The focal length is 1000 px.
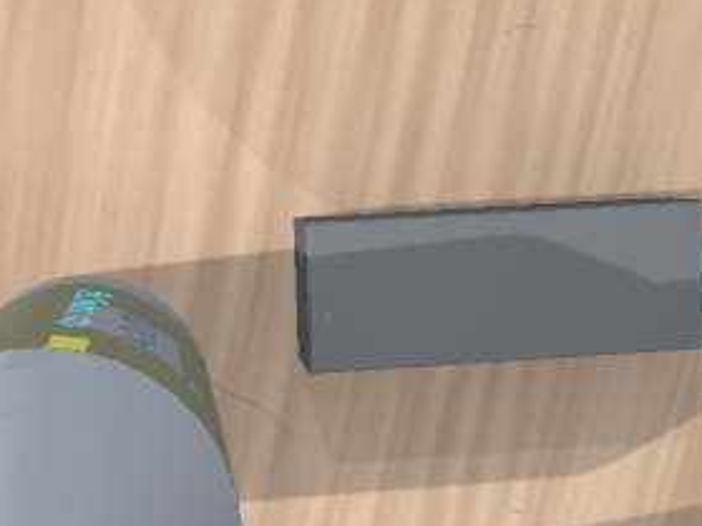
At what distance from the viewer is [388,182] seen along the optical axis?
0.219 m

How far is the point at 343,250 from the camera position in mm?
200

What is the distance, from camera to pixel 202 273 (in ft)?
0.701

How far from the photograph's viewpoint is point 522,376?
230 mm

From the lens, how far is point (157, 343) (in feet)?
0.524

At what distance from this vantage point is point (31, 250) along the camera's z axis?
0.676ft

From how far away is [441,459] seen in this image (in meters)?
0.228
